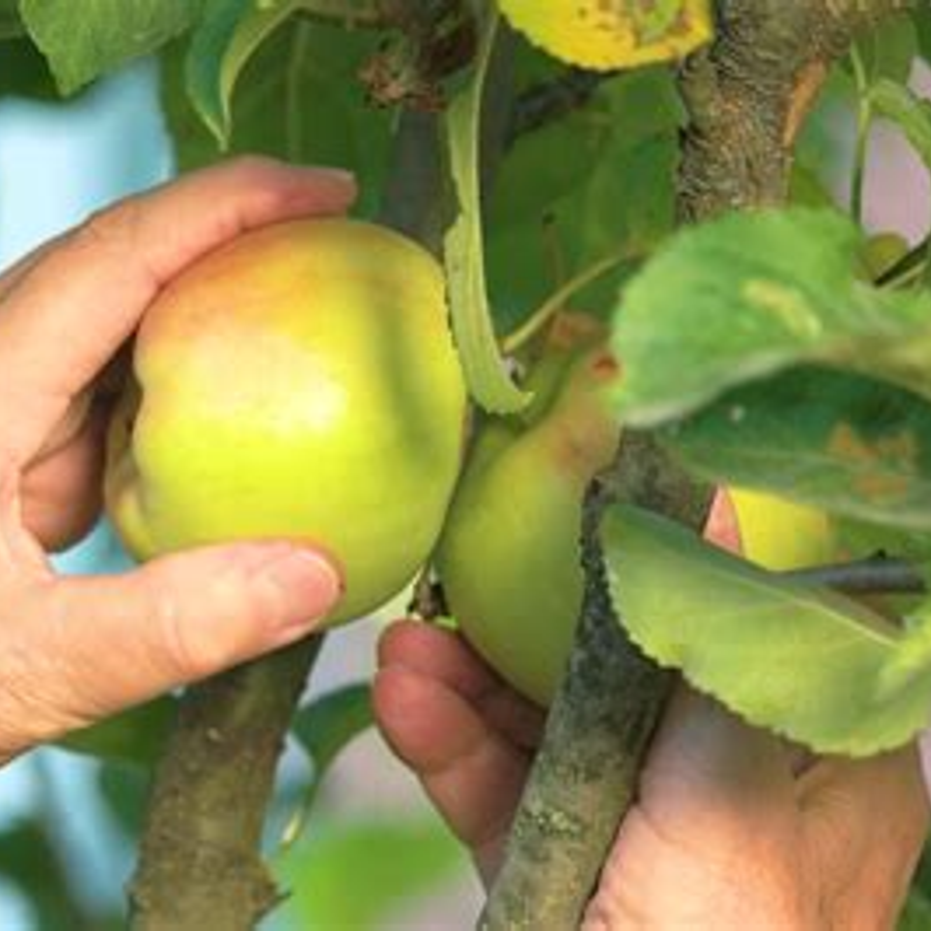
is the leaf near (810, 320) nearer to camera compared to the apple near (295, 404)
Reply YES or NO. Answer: YES
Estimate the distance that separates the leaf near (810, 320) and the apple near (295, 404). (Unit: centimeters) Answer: 16.7 centimeters
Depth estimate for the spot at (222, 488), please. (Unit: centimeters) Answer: 82.6 centimeters
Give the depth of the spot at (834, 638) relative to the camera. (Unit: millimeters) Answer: 740 millimeters
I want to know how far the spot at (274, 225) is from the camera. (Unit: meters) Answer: 0.859 meters
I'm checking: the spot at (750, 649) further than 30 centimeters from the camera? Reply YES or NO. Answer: YES
